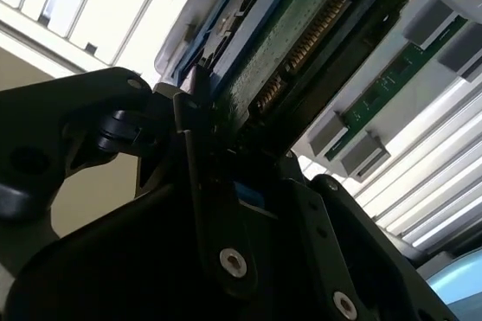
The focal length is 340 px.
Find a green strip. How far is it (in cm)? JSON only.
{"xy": [412, 58], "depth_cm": 24.1}
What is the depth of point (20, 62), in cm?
29.3
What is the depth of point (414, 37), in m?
0.235
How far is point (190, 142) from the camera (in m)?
0.097
